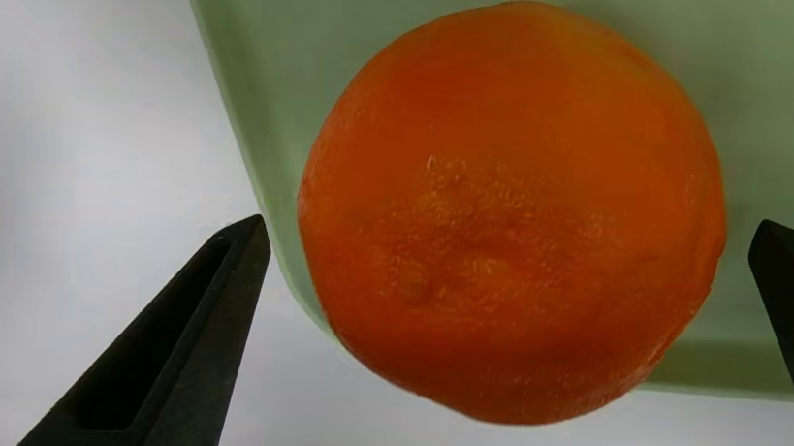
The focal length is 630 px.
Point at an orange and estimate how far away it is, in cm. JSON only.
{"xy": [510, 198], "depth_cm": 8.3}
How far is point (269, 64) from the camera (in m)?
0.168
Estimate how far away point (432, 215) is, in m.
0.085
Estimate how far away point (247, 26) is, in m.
0.165
